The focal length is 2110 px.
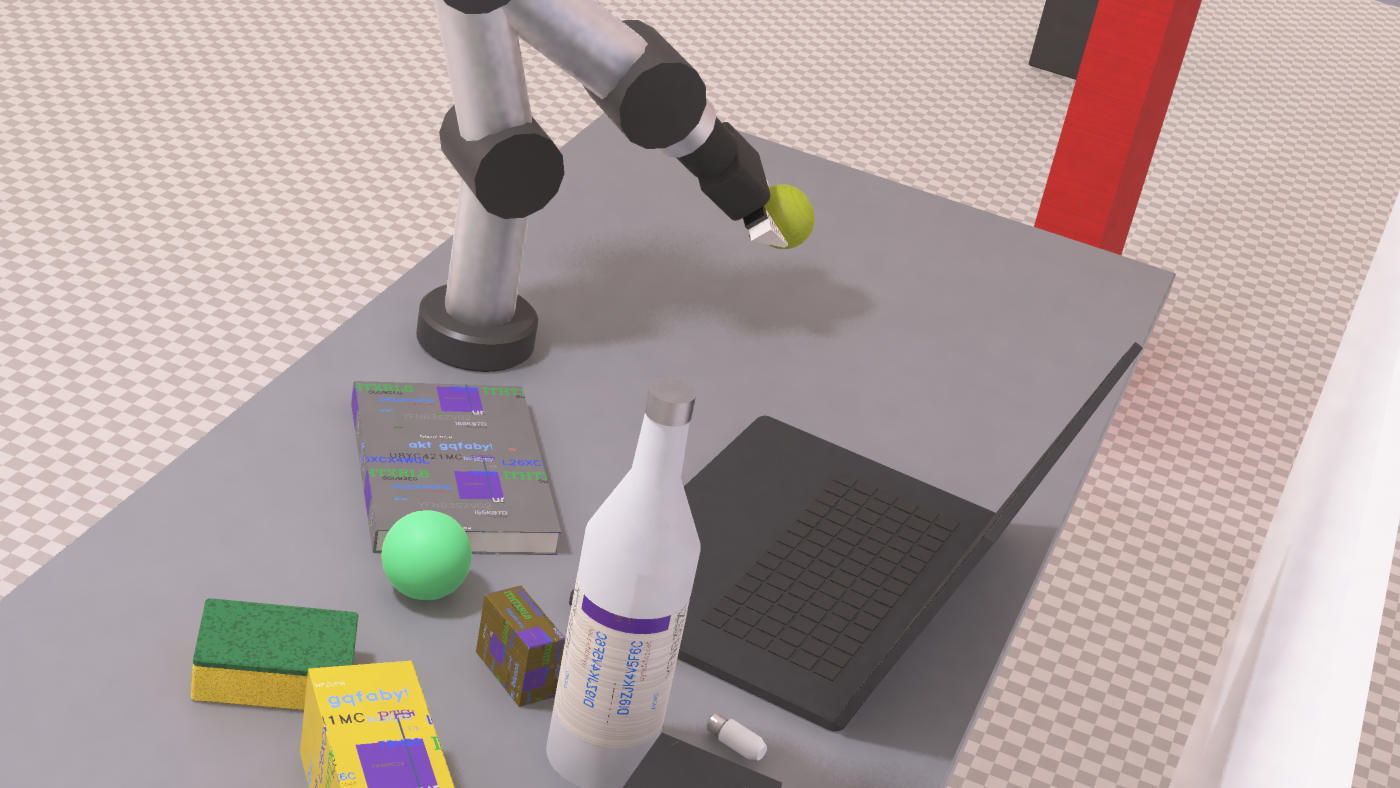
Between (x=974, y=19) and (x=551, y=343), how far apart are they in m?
3.174

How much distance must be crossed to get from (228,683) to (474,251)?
52.2 cm

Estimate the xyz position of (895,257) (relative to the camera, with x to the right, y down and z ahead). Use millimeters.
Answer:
(204, -142, 2200)

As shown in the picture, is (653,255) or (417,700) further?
(653,255)

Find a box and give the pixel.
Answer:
(520, 645)

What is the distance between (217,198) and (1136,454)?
1.567 meters

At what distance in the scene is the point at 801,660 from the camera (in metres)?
1.575

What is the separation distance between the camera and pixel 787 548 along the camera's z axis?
1695 mm

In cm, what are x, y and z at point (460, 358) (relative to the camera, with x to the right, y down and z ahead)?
(-21.1, -3.1, 185.4)

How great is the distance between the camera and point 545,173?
178.6 centimetres

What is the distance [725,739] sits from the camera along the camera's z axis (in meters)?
1.489

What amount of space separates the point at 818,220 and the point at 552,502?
674 millimetres

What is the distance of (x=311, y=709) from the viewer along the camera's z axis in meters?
1.371

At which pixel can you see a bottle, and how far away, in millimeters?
(628, 606), 1353 millimeters

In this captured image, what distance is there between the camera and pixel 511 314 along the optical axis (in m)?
1.878

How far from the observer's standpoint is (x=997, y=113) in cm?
443.6

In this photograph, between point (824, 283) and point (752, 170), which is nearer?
point (752, 170)

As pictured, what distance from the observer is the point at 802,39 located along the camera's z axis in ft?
15.089

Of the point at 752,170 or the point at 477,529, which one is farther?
the point at 752,170
